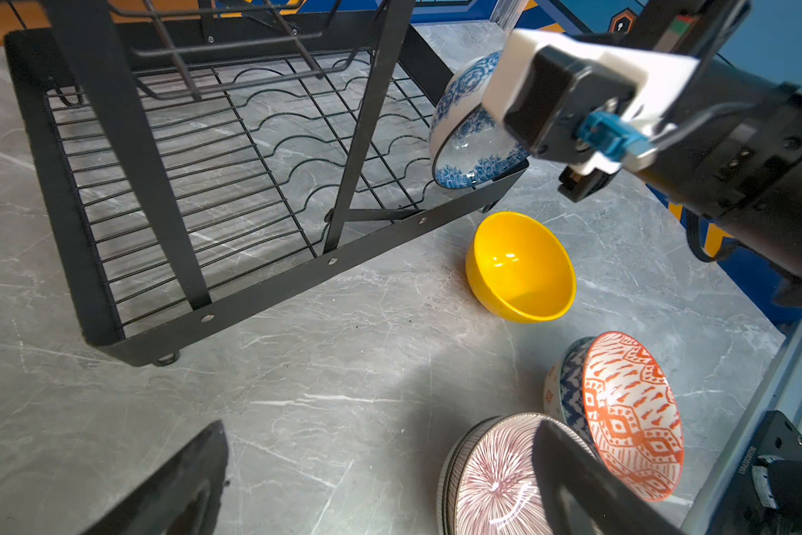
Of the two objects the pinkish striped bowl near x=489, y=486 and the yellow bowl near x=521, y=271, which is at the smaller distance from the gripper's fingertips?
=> the pinkish striped bowl
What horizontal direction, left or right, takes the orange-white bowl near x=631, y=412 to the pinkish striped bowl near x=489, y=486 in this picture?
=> left
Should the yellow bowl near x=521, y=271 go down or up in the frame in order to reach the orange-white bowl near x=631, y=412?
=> down
